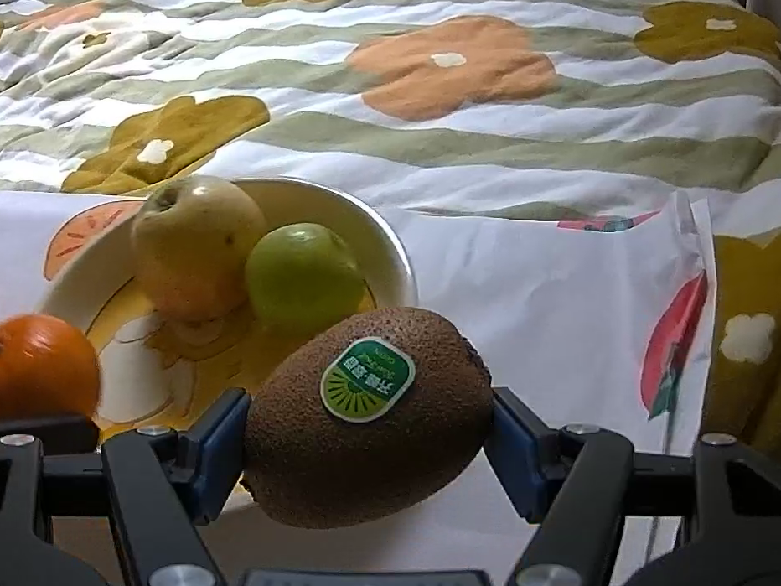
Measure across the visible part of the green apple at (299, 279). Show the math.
Actual span ≈ 5.2 cm
Opposite edges: (251, 304), (352, 253)
Span in pixels = √((352 - 251)² + (304 - 253)²) = 113 px
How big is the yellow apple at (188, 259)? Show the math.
Actual span ≈ 7.5 cm
Opposite edges: (171, 320), (213, 177)
Span in pixels = √((213 - 171)² + (320 - 177)²) = 149 px
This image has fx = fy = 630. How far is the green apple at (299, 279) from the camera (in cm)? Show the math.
Depth = focal length × actual span / span in pixels = 630 × 5.2 / 113 = 29.0 cm
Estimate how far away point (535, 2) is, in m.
0.920
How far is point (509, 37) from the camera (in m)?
0.856
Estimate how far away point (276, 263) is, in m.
0.278
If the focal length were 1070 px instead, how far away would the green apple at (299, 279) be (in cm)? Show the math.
Depth = focal length × actual span / span in pixels = 1070 × 5.2 / 113 = 49.2 cm
